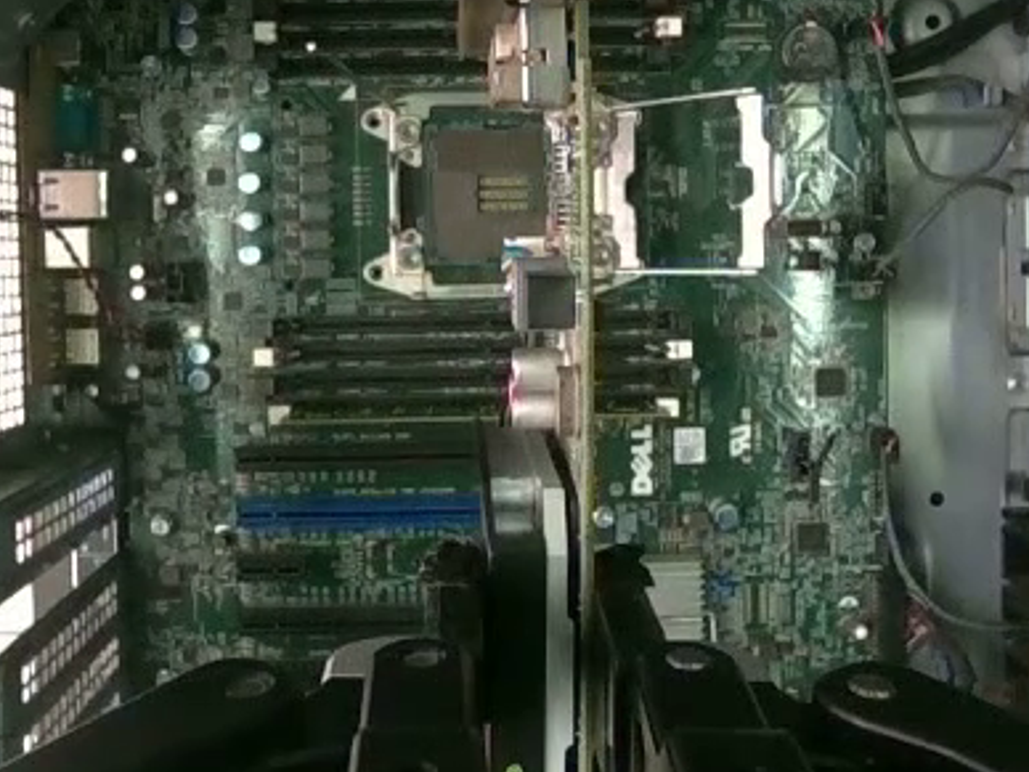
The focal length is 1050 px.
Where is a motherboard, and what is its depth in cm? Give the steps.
Location: (324, 229)
Edges: (46, 318), (881, 318)
Size in pixels = 881 − 46 = 835 px
Real size ≈ 30.9 cm
Distance from the camera = focal length × real size ÷ size in pixels = 1050 × 30.9 ÷ 835 = 38.9 cm
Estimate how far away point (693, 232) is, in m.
0.391
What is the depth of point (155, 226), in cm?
39.0
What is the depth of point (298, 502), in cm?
39.2
